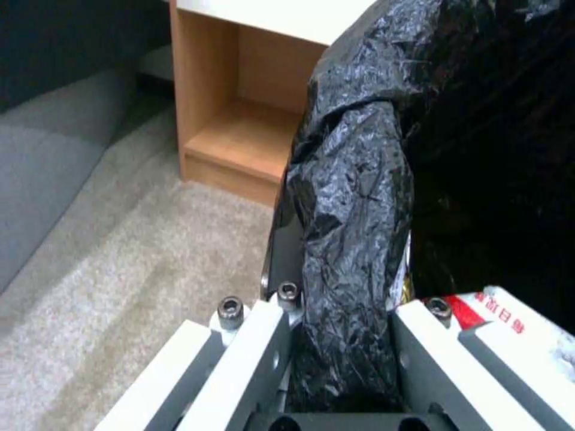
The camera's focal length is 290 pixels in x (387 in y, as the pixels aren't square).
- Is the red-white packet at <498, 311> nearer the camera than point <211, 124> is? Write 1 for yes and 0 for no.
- 1
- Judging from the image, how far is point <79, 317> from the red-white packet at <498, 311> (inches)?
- 19.2 in.
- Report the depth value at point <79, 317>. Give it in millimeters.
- 411 mm.
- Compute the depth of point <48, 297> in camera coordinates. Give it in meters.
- 0.425 m.
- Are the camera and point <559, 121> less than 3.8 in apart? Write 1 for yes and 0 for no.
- 0
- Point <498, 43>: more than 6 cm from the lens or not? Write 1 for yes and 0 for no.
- 1
